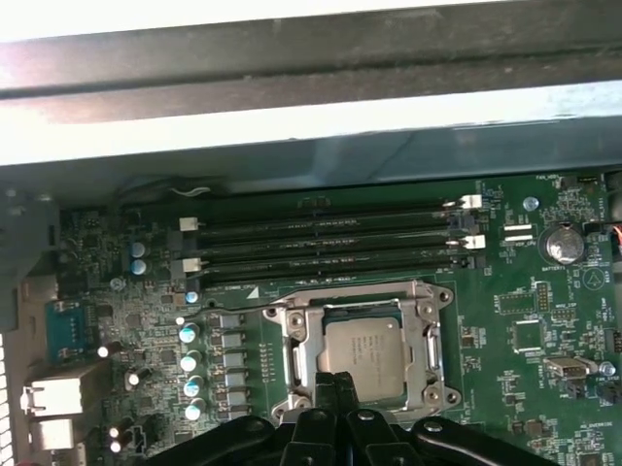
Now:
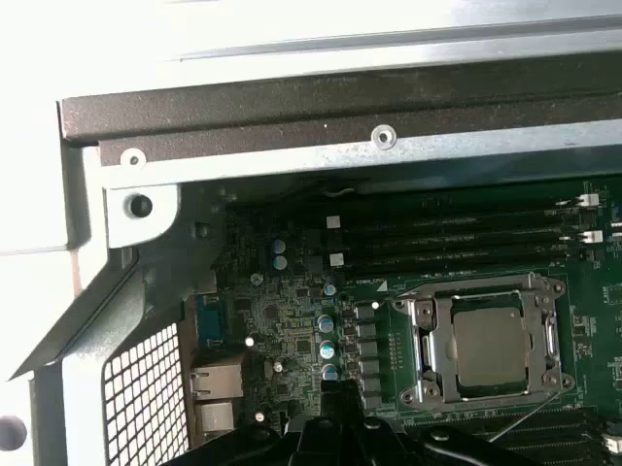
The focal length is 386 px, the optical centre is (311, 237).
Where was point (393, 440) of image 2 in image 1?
on the gripper
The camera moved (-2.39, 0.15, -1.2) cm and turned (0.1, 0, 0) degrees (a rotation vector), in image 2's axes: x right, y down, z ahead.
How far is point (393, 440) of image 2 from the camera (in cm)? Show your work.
Same point in image 1: it moves with the camera, so can't triangulate
Depth ≈ 10.0 cm
